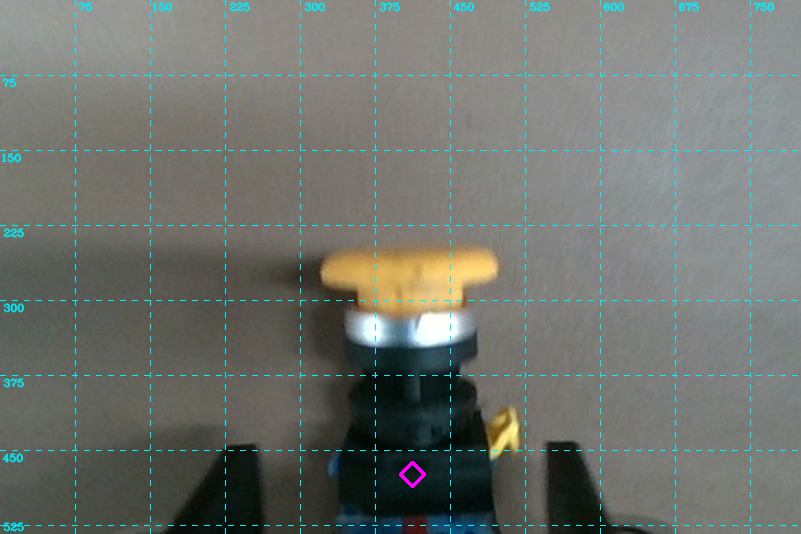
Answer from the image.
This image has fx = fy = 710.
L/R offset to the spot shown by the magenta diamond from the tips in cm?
Just about 0.3 cm right.

